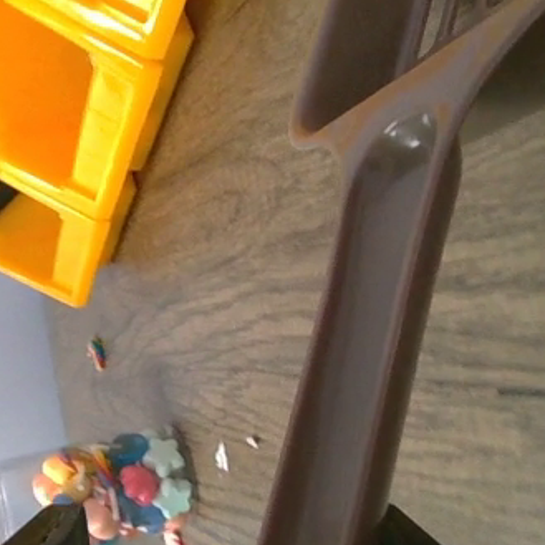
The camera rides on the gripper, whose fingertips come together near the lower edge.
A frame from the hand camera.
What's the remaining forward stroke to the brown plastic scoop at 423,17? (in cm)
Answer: 9.0 cm
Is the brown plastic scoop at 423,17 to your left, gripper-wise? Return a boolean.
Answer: False
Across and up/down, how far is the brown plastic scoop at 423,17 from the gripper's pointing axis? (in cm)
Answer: 4.6 cm right, 7.0 cm up
